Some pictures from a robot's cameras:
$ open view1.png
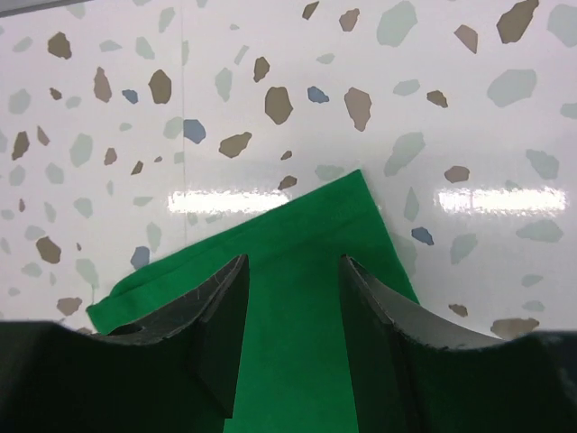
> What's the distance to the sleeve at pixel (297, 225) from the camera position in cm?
about 18.0 cm
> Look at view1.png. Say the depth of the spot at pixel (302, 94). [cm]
about 17.5 cm
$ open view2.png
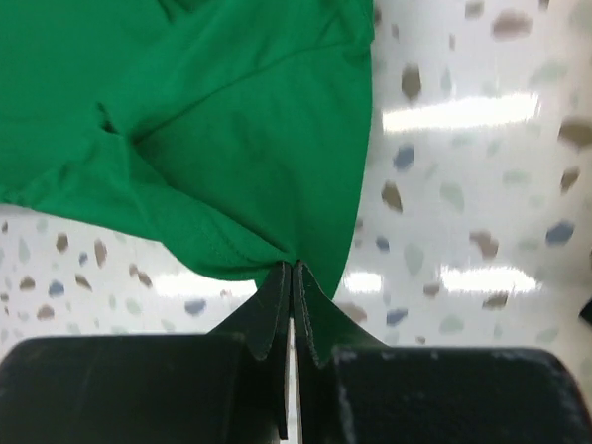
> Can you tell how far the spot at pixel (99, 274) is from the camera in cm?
about 31.9 cm
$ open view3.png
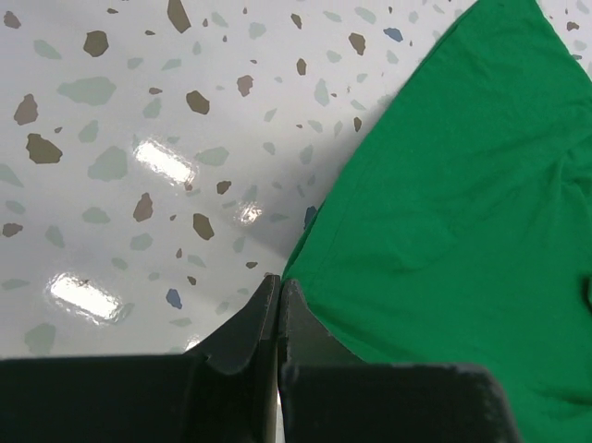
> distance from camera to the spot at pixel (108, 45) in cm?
about 24.7 cm
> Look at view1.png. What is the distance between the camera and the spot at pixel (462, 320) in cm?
about 16.4 cm
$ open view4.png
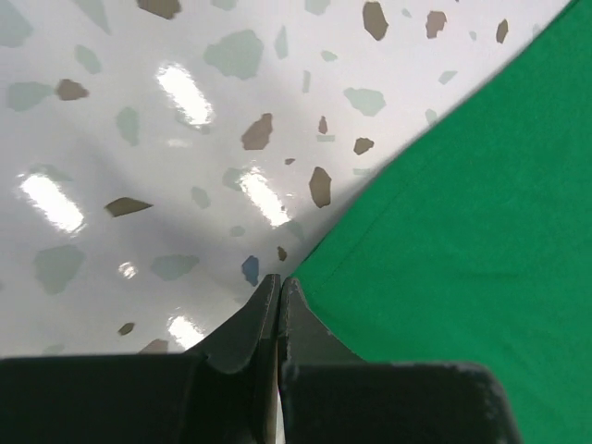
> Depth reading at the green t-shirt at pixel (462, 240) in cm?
about 23.9 cm
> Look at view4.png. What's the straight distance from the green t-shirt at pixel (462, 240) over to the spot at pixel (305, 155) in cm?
about 12.7 cm
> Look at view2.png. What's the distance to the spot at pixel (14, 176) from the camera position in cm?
about 31.7 cm
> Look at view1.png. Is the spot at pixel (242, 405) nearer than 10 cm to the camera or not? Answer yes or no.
no
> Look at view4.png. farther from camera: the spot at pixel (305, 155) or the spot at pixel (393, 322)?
the spot at pixel (393, 322)
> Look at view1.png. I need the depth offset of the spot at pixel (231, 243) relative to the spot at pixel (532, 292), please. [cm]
about 3.5 cm
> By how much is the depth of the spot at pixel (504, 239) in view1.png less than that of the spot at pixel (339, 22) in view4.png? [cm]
2.4 cm
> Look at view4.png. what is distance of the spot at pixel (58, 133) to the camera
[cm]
about 14.6 cm
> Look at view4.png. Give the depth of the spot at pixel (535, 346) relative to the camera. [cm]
about 28.1 cm
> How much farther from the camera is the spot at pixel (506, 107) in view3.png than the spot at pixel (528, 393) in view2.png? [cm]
32.6 cm
